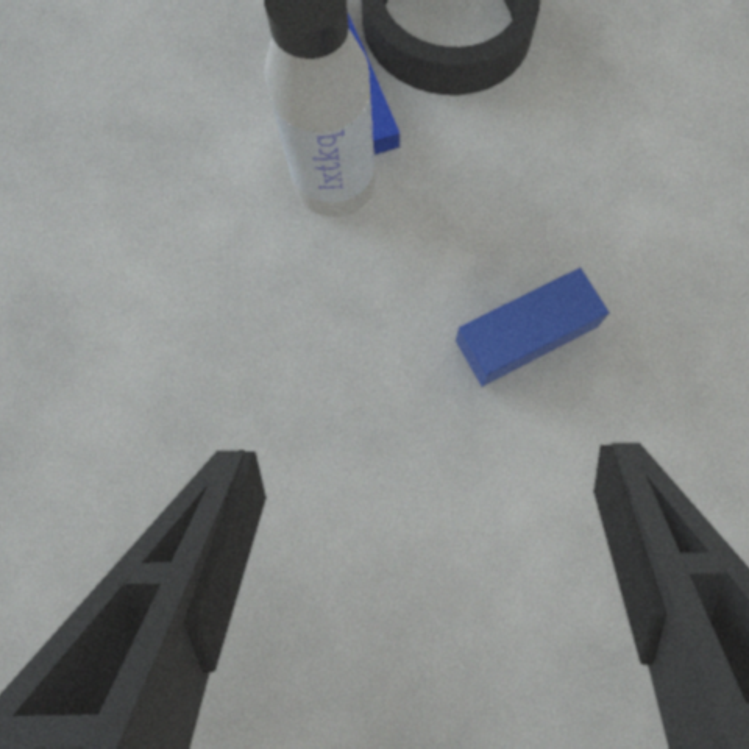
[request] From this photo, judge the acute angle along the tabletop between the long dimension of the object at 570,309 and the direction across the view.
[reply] 27°
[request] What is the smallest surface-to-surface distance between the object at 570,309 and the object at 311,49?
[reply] 8.8 cm
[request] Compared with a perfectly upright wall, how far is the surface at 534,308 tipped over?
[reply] 90°
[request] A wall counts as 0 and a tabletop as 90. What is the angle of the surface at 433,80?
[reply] 0°
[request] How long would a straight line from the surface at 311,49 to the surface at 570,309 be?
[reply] 15.9 cm
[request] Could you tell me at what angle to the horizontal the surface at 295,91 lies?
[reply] 70°
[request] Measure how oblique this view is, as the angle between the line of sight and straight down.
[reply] 16°
